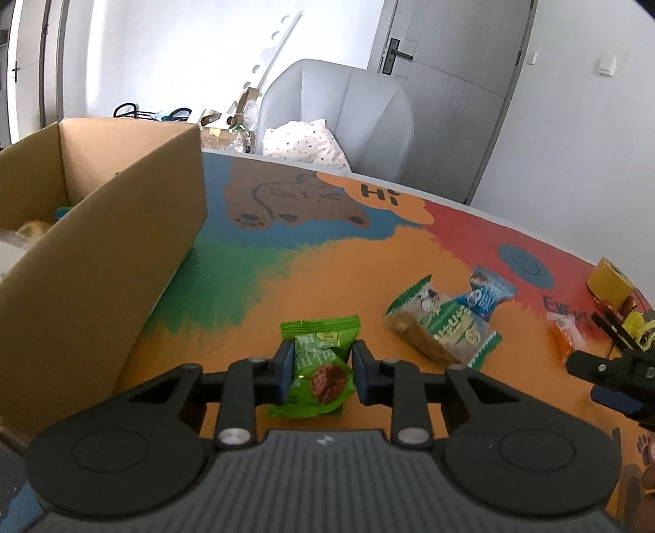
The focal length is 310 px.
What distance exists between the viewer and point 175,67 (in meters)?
1.514

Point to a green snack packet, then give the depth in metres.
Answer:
[321, 369], 0.129 metres

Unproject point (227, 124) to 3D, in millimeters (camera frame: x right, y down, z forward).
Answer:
(-568, -873, 1566)

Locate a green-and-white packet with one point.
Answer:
[442,328]

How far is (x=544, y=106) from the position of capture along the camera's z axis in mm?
1045

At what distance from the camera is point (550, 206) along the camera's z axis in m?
1.015

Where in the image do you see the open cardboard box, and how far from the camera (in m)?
(102,245), 0.103 m

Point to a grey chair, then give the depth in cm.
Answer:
(339, 119), 89.3 cm

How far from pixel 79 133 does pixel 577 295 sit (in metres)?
0.602

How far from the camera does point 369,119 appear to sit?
86.4 centimetres

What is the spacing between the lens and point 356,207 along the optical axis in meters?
0.352

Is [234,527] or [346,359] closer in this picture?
[234,527]

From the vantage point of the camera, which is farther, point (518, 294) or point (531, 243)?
point (531, 243)

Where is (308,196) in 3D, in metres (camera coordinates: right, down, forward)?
(-0.019, -0.092, 0.350)

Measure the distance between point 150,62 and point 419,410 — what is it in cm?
242.0

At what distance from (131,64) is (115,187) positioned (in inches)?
95.52

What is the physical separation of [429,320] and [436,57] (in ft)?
5.960

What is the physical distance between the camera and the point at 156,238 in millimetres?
149

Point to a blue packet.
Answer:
(486, 293)

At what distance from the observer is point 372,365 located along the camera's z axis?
10.9cm

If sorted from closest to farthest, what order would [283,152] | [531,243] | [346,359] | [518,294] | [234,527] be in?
[234,527] < [346,359] < [518,294] < [531,243] < [283,152]

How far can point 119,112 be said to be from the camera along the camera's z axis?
5.346 feet
